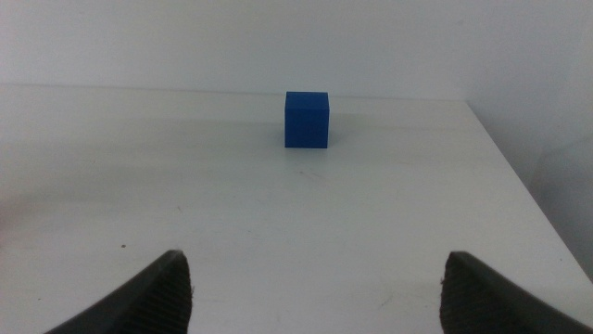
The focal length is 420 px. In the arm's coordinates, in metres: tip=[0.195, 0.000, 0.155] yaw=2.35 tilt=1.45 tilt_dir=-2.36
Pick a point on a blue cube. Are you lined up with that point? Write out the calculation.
Blue cube: pixel (306, 119)
Going straight down, the gripper lands: below the image
Gap right in the image: about 0.003 m
Gap up in the image: about 0.356 m
Image right, in the arm's axes = (cos(yaw), sin(yaw)) = (cos(2.35), sin(2.35)) = (-0.703, 0.711)
Image up, in the arm's axes = (-sin(yaw), cos(yaw)) = (-0.711, -0.703)
Move = gap right * image right + gap up * image up = 0.003 * (-0.703, 0.711) + 0.356 * (-0.711, -0.703) = (-0.255, -0.248) m
New position = tip + move = (0.195, 0.000) + (-0.255, -0.248) = (-0.060, -0.248) m
Length of the move = sqrt((-0.255)^2 + (-0.248)^2) = 0.356 m
Lined up (within 0.02 m)? 0.356 >= 0.02, so no
